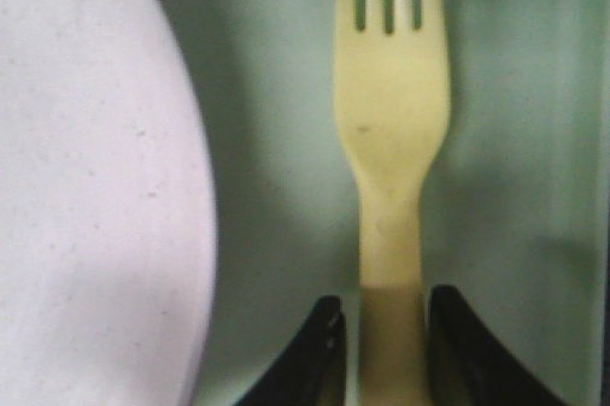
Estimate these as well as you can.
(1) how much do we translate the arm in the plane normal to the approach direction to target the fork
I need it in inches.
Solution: left by 0.0 / up by 1.9
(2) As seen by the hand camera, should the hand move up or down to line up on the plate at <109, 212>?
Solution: up
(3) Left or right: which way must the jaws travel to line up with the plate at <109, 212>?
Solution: left
